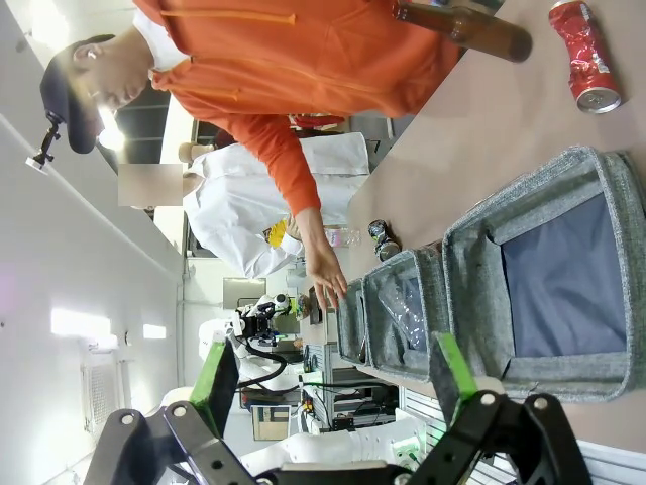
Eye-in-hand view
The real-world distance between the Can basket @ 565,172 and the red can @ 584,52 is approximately 14 cm.
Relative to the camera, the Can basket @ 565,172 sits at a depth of 28 cm.
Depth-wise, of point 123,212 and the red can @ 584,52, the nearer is the red can @ 584,52.
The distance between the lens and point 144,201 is 138 cm.
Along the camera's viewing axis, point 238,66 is 58 cm out.
